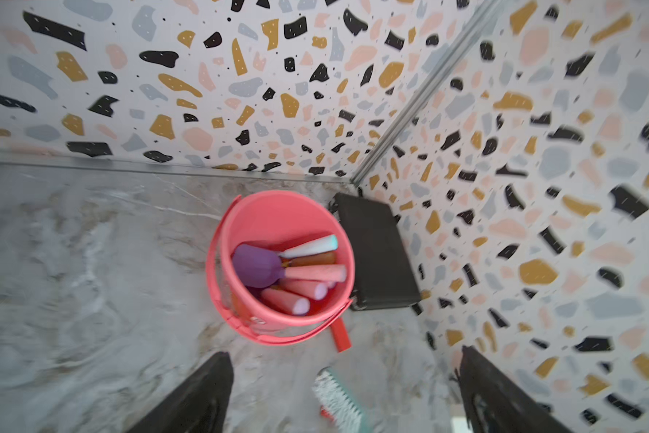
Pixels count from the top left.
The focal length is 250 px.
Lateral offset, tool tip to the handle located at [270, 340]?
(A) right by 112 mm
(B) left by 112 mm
B
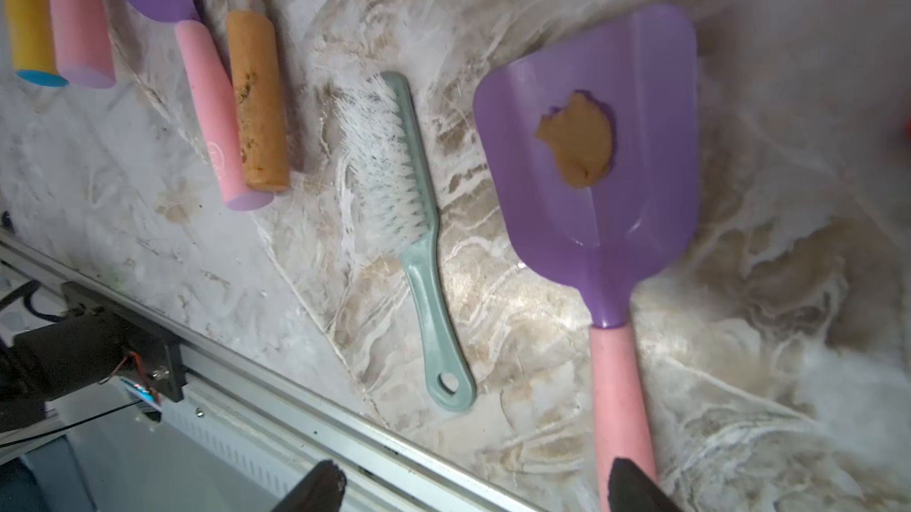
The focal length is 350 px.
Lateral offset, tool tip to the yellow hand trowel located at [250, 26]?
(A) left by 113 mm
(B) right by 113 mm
A
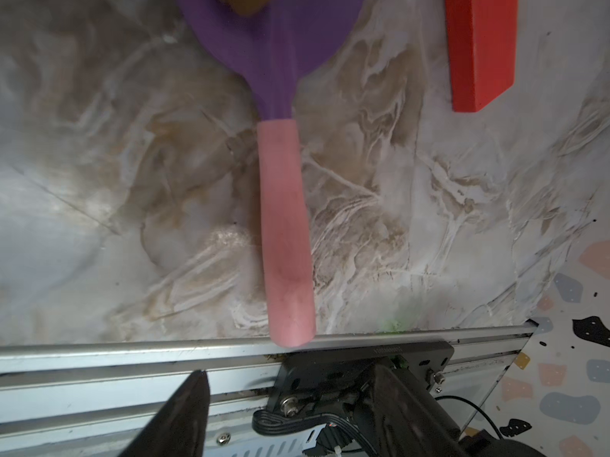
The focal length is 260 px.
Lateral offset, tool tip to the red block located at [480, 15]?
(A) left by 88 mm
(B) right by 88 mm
B
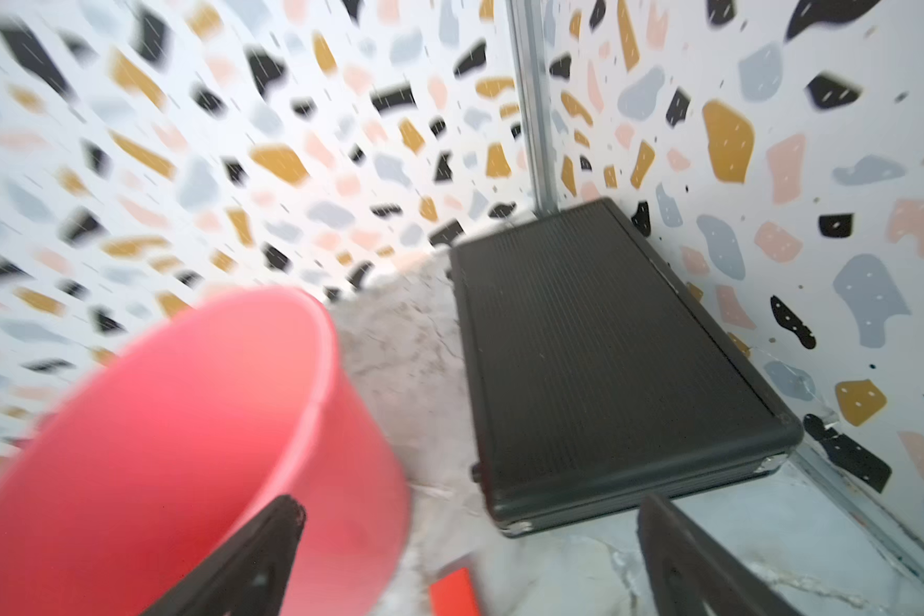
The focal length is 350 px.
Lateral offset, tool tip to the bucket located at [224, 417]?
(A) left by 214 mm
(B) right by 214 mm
A
